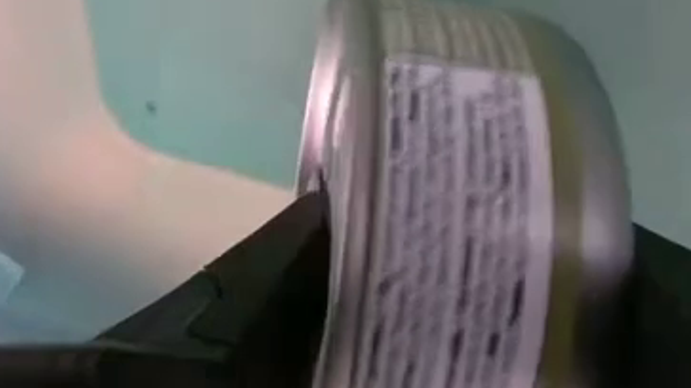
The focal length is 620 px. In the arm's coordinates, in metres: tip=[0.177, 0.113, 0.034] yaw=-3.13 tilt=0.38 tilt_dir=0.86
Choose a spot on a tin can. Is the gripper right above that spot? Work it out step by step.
Tin can: at (463, 229)
Going straight down, the gripper lands at: (468, 84)
Offset right in the image ~ 0.006 m
Offset up in the image ~ 0.023 m (measured in the arm's xy plane; from this camera angle, the point appears below the landing spot)
Image right, in the arm's axes = (cos(yaw), sin(yaw)) = (cos(-3.13), sin(-3.13)) = (-1.000, -0.012)
Image up, in the arm's axes = (-sin(yaw), cos(yaw)) = (0.012, -1.000)
Move = offset right * image right + offset up * image up = 0.006 * (-1.000, -0.012) + 0.023 * (0.012, -1.000) = (-0.006, -0.023) m
Goal = tip + move = (0.177, 0.113) + (-0.006, -0.023) = (0.171, 0.090) m
Length of the move = sqrt((-0.006)**2 + (-0.023)**2) = 0.024 m
Lined up (within 0.02 m)? 0.024 >= 0.02, so no
